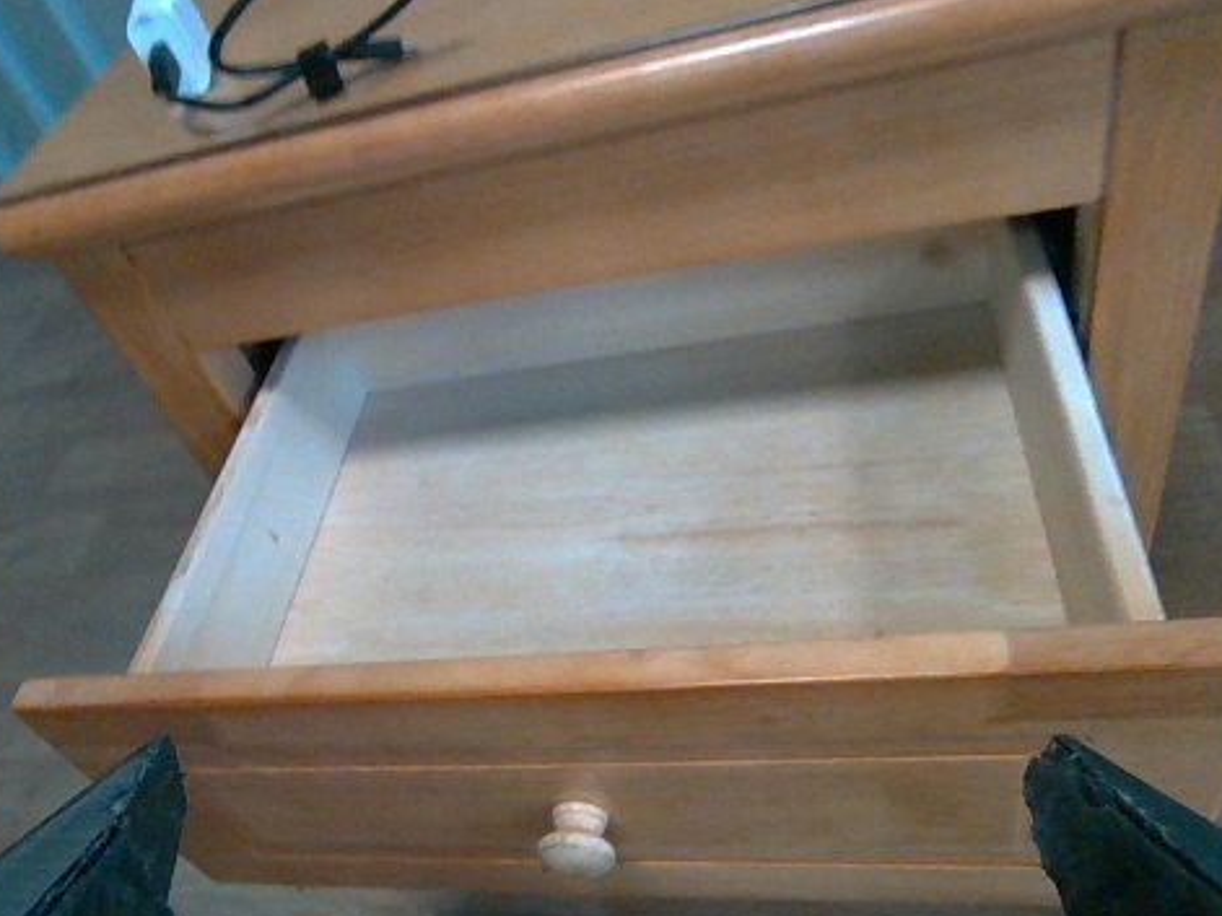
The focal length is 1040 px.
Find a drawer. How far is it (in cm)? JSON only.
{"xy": [745, 556], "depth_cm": 43.2}
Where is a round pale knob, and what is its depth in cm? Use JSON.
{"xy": [579, 852], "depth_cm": 31.9}
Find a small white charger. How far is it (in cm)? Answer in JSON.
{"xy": [164, 16], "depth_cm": 40.7}
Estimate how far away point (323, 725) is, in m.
0.322
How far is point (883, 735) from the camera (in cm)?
27.7
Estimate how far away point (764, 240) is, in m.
0.382
